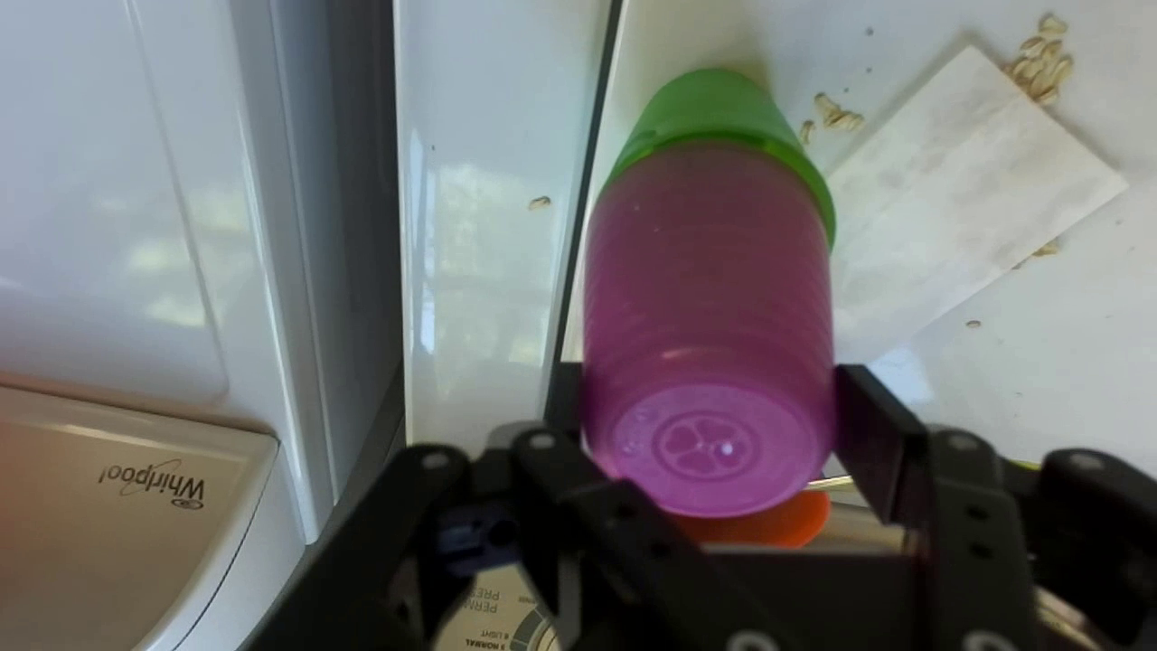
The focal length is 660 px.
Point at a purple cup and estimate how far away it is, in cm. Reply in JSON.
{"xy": [709, 381], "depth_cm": 13.8}
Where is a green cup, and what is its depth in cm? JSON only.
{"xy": [709, 107], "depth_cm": 20.7}
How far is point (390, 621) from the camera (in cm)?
8.2
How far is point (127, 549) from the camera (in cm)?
38.9
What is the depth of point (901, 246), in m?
0.298
